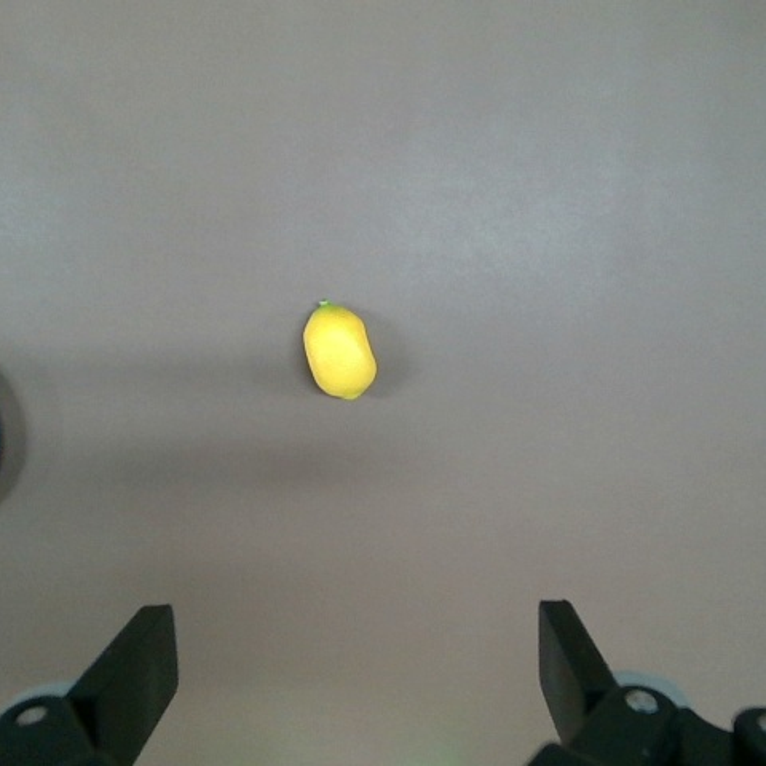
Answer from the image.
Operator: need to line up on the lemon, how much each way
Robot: 0.039 meters to the left / 0.052 meters up
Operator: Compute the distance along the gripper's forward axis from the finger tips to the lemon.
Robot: 0.376 meters
